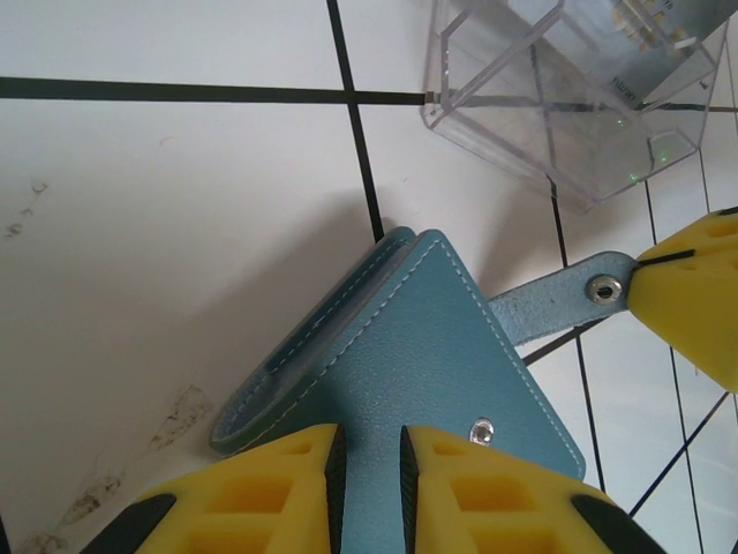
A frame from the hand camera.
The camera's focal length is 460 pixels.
Q1. Is the point at column 675, row 365 less than 0.1 metres away from where the picture was taken? Yes or no?
A1. No.

Q2. Depth of the point at column 468, row 300 from the viewer (metres)? Leave out the unit.
A2. 0.122

Q3. Okay, how far behind the point at column 459, row 52 does the point at column 577, row 229 sit (metres)? Leave out the unit.
A3. 0.043

Q4. In this picture, how far from the camera is the point at column 148, row 327 (metres)? Leave out the unit.
A4. 0.096

